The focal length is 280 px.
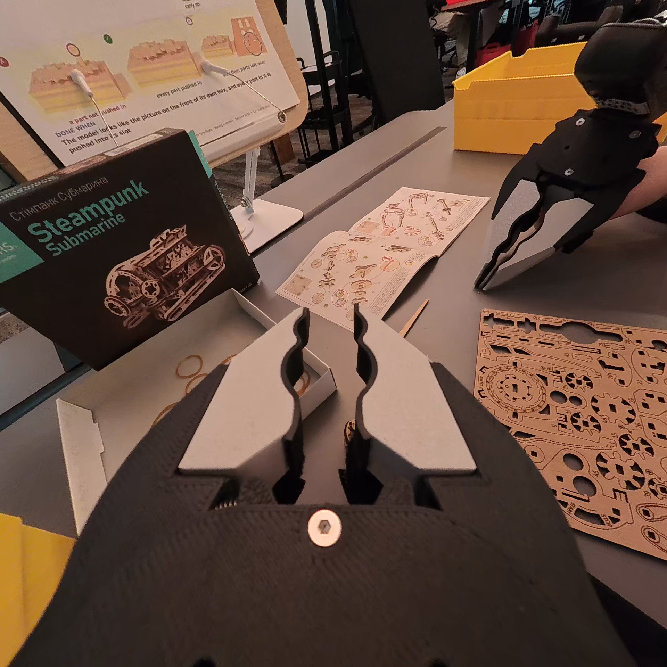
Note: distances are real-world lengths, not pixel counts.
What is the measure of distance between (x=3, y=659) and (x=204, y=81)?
1.505 ft

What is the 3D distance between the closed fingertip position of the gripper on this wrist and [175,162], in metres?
0.21

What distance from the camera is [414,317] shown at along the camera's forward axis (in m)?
0.28

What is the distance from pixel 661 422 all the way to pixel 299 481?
0.24 metres

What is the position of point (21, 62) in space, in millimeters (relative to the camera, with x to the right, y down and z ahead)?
(-260, -226, 233)

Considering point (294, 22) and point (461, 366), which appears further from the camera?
point (294, 22)

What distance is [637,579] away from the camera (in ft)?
0.46

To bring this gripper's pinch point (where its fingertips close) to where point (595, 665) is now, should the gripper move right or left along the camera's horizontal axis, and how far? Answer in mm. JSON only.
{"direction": "right", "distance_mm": 37}

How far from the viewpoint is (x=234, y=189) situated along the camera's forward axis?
271.0 cm

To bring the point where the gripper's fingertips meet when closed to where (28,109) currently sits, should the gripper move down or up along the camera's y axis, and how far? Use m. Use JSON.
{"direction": "up", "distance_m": 0.177}

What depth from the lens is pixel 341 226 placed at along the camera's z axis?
0.42 meters

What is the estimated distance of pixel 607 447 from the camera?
17.7 centimetres

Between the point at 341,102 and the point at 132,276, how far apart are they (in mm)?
2621

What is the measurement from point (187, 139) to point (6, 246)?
15.4 centimetres

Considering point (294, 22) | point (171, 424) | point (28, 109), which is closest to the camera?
point (171, 424)

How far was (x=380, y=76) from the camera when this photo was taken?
0.82 metres

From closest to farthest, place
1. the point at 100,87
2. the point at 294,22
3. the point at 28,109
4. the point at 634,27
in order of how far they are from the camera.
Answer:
the point at 634,27, the point at 28,109, the point at 100,87, the point at 294,22

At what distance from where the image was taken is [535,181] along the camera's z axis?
10.13 inches

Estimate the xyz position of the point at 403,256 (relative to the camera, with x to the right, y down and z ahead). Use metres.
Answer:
(0.081, -0.088, 0.320)

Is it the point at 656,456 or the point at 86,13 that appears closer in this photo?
the point at 656,456

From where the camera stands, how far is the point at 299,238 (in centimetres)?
42.5

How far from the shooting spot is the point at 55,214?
20.2 cm

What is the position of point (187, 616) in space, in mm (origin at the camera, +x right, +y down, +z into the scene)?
(-21, 41, 41)

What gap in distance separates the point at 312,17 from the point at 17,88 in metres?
1.90

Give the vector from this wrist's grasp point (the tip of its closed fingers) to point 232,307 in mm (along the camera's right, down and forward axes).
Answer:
(-117, -16, 175)

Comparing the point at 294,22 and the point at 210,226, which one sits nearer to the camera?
the point at 210,226

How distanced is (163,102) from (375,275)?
286mm
